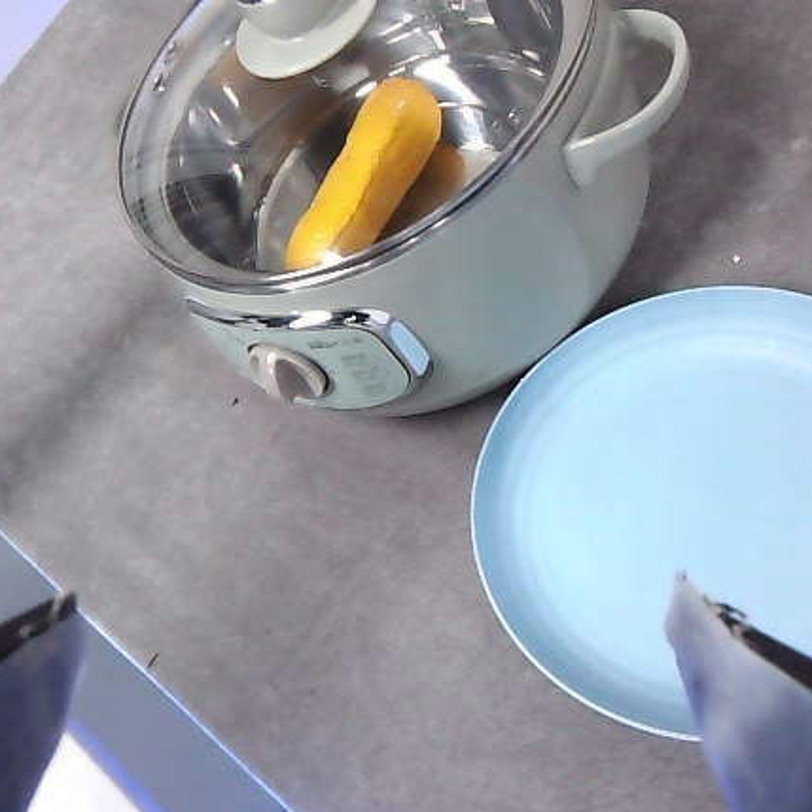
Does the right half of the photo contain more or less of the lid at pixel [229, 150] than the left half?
Less.
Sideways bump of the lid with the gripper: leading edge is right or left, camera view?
Left.
